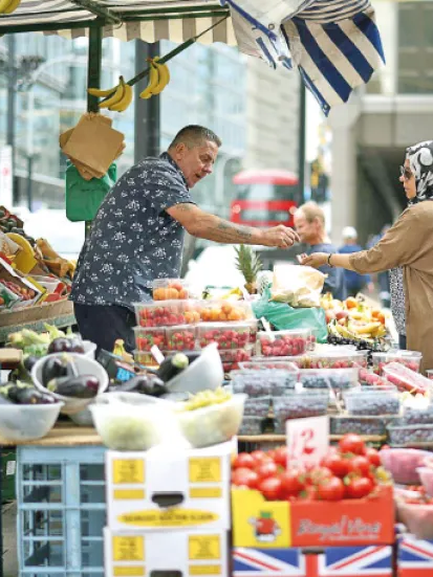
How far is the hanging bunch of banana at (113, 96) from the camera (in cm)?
887.5
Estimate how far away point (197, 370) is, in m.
4.574
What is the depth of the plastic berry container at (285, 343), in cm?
565.6
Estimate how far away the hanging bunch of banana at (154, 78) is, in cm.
903.9
